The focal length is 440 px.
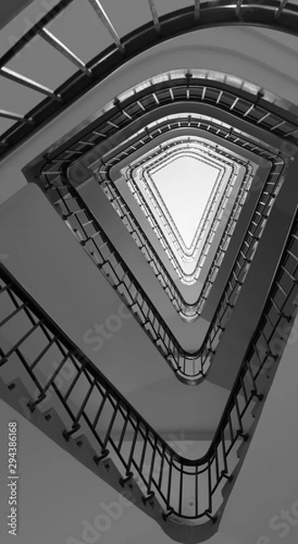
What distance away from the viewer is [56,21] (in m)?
3.26

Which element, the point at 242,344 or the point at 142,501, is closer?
the point at 142,501

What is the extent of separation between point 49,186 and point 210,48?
8.31ft

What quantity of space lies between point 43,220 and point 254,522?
399cm

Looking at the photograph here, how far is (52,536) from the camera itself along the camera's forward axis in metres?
3.54

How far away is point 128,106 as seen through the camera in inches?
222

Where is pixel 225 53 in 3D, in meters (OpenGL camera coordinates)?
(0.77, 2.17, -4.44)

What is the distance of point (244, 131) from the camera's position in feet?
23.5

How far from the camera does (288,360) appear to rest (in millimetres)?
3299

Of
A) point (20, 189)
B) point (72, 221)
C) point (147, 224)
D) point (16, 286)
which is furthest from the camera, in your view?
point (147, 224)

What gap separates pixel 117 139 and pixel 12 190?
284 cm

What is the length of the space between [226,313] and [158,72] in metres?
4.14

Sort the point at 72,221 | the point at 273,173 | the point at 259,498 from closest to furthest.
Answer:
the point at 259,498, the point at 72,221, the point at 273,173

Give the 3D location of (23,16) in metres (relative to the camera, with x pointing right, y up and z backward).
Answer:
(-0.83, 1.69, -2.95)

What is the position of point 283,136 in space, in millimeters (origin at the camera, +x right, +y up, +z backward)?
(1921, 1927, -6332)

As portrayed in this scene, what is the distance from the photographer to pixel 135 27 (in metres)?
4.02

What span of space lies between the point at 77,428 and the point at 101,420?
4420 millimetres

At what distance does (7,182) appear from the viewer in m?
5.16

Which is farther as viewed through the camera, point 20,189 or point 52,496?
point 20,189

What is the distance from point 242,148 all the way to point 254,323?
3.51 metres

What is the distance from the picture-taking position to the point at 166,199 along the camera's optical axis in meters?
16.8

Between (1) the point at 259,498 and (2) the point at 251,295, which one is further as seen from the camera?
(2) the point at 251,295

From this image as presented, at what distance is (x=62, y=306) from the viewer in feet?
20.5
